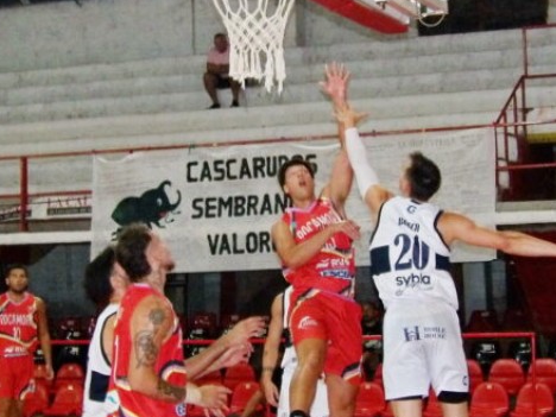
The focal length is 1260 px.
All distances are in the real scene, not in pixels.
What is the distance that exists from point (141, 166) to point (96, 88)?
6.39 m

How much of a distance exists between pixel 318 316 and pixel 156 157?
8.42 meters

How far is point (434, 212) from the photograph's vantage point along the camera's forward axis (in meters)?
7.17

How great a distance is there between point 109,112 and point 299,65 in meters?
3.42

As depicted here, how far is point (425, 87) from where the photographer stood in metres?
19.9

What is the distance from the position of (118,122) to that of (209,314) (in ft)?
12.5

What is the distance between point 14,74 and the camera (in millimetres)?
23365

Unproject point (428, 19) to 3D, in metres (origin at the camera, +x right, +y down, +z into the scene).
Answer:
(2.49, -3.14, 20.87)

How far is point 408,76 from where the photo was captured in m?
20.2

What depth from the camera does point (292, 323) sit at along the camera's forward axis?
8130mm

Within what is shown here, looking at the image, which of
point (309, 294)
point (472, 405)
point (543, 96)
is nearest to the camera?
point (309, 294)

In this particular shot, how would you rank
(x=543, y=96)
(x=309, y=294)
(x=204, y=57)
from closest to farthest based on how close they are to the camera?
(x=309, y=294), (x=543, y=96), (x=204, y=57)

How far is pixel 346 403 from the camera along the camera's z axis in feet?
26.3

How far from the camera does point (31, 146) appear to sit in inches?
825

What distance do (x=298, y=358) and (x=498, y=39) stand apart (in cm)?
1329

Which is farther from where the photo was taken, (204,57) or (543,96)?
(204,57)

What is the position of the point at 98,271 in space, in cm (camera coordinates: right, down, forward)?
(-96, 34, 674)

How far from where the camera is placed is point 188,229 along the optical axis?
52.5 feet

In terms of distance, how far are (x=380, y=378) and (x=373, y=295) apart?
581 centimetres

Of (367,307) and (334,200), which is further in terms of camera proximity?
(367,307)

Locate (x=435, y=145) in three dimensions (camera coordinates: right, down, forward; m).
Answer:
(1.83, -0.73, 14.60)

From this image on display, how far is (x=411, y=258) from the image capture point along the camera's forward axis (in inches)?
280

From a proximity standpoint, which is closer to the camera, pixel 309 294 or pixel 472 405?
pixel 309 294
